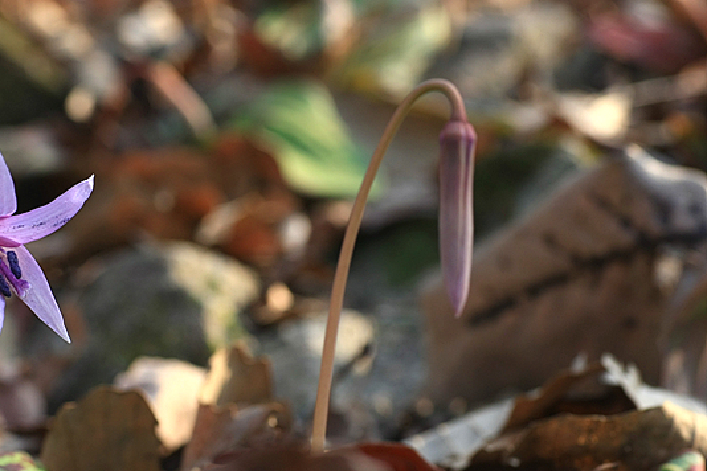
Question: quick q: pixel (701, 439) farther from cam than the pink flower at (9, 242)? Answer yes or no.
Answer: yes

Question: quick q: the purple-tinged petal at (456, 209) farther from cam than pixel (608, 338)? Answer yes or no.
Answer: no

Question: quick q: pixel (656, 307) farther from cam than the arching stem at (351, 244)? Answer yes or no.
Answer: yes

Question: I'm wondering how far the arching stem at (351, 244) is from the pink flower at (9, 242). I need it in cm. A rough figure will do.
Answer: It's about 7 cm.

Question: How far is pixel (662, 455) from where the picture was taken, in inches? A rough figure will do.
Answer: It's 12 in away.

